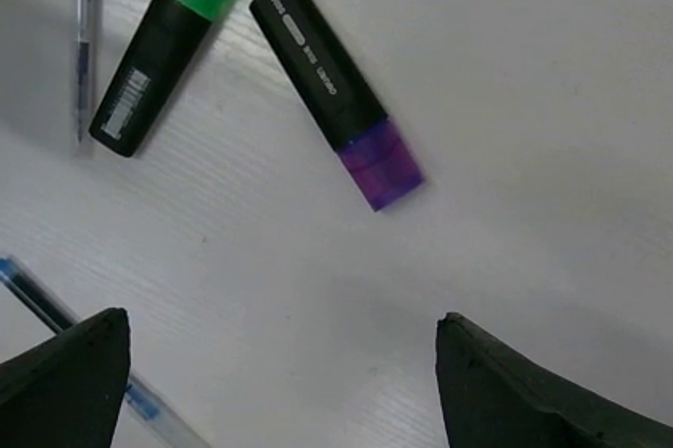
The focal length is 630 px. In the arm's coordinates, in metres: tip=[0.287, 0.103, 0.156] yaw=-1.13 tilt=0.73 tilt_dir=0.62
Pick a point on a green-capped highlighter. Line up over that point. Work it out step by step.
Green-capped highlighter: pixel (163, 42)
Where the gripper would land: (342, 238)
Gap right in the picture ≈ -0.077 m
Gap up in the picture ≈ 0.086 m
Picture right, in the arm's axes = (cos(yaw), sin(yaw)) = (cos(-1.13), sin(-1.13)) = (0.427, -0.904)
Picture up, in the arm's axes = (-sin(yaw), cos(yaw)) = (0.904, 0.427)
Move = gap right × picture right + gap up × picture up = -0.077 × (0.427, -0.904) + 0.086 × (0.904, 0.427) = (0.045, 0.106) m
New position = tip + move = (0.287, 0.103) + (0.045, 0.106) = (0.332, 0.209) m
Distance to move = √(0.045² + 0.106²) = 0.115 m
Lined up before moving (within 0.02 m)? 0.115 ≥ 0.02, so no
